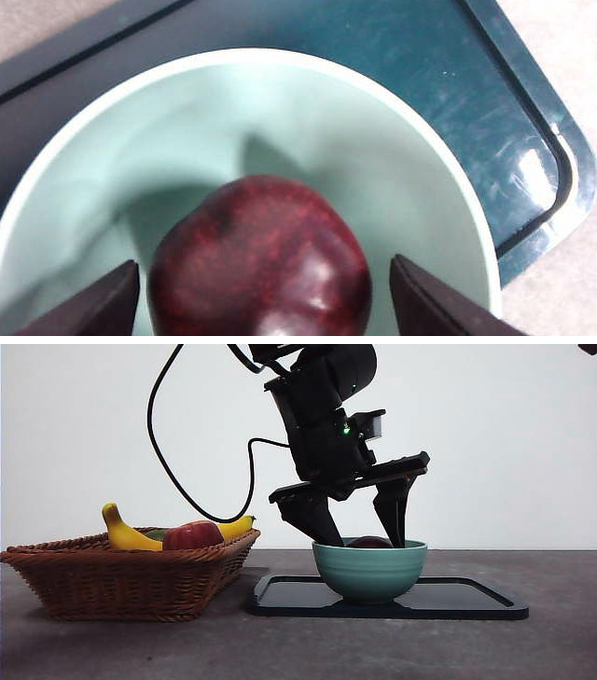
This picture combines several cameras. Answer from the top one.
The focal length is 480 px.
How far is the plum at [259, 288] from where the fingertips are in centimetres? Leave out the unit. 1.6
